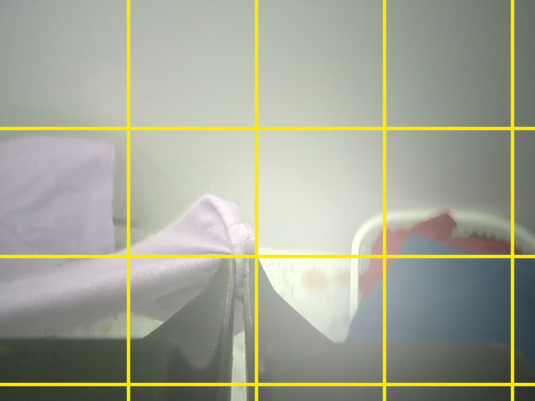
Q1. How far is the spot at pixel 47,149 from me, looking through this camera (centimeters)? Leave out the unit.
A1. 57.9

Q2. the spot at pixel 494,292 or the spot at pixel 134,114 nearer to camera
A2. spot at pixel 494,292

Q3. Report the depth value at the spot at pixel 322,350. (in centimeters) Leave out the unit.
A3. 3.4

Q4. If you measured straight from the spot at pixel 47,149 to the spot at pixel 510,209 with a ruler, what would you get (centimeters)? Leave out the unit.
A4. 61.5

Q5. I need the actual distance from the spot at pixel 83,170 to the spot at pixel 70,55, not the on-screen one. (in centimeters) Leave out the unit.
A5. 15.3

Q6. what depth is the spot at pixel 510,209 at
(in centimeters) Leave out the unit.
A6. 58.2

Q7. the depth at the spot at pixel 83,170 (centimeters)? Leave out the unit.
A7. 59.5

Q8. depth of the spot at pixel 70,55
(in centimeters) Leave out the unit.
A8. 52.4

